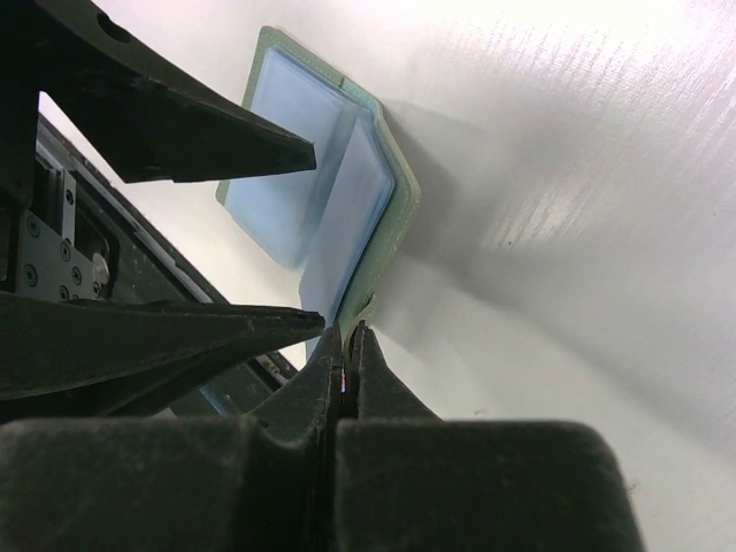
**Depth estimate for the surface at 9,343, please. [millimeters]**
Roughly 84 millimeters.

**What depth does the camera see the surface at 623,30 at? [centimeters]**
Roughly 13.7 centimeters.

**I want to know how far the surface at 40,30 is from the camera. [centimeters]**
Roughly 11.6 centimeters.

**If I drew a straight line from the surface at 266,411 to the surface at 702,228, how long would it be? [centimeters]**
Roughly 13.8 centimeters.

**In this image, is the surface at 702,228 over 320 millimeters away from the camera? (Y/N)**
N.

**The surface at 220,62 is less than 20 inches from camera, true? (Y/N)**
Y.

